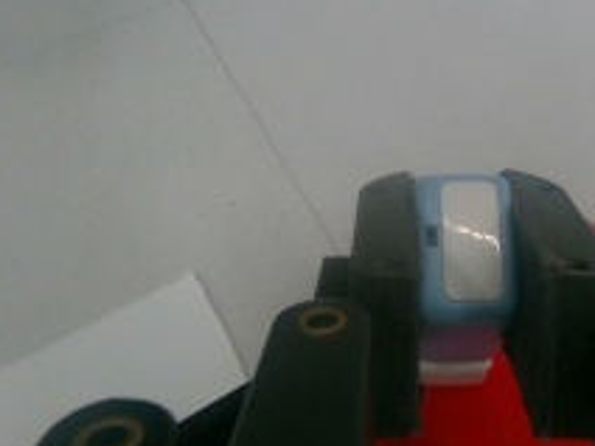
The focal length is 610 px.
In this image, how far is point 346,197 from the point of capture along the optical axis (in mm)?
169

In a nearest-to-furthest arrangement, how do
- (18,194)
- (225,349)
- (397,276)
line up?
(397,276), (225,349), (18,194)

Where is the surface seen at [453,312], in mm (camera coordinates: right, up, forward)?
(22, -13, 85)

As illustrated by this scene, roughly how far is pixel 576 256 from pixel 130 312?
0.118 metres

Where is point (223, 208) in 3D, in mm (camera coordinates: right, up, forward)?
(-19, 4, 172)

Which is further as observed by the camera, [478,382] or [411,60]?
[411,60]

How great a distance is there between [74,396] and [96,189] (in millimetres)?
56

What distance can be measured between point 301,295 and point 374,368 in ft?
0.279

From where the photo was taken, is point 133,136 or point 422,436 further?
point 133,136

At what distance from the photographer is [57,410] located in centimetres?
15.3

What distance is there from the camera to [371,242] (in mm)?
82

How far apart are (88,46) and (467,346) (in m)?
0.164

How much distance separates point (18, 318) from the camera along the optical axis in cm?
16.5

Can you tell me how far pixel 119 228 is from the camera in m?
0.173

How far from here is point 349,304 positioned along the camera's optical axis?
0.246 feet

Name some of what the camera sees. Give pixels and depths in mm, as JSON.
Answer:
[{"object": "blue-and-white block", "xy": [464, 245], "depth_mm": 87}]

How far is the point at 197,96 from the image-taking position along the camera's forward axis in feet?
0.627

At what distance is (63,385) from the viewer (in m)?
0.155
